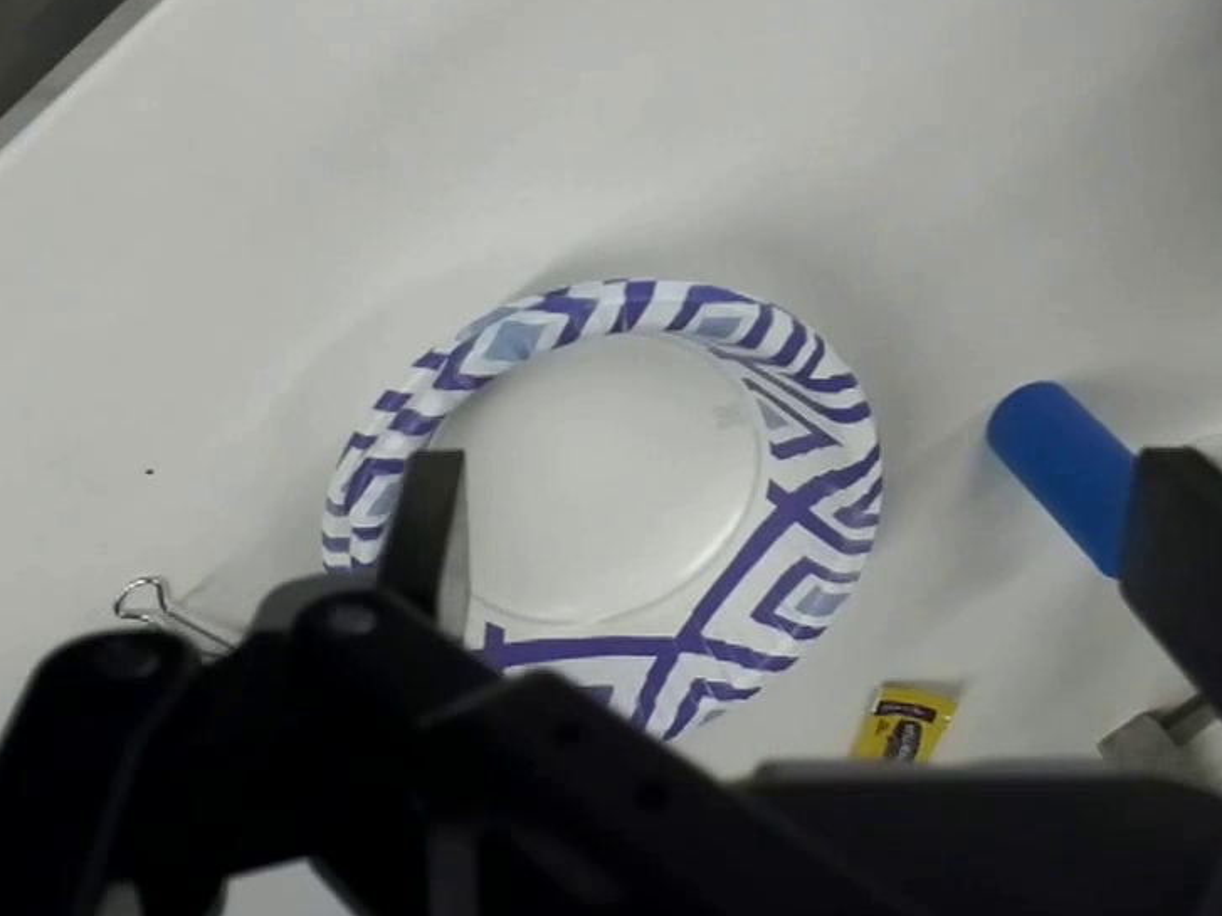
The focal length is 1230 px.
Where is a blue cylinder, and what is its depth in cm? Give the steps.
Pixel: (1056, 459)
Opposite edges: (1041, 505), (1116, 437)
Size in pixels = sqrt((1116 - 1041)^2 + (505 - 437)^2) = 101 px
True size ≈ 2.9 cm
Depth = focal length * true size / size in pixels = 1230 * 2.9 / 101 = 35.3 cm
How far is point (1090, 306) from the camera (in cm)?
37.3
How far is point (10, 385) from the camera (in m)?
0.310
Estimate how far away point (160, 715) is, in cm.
10.1
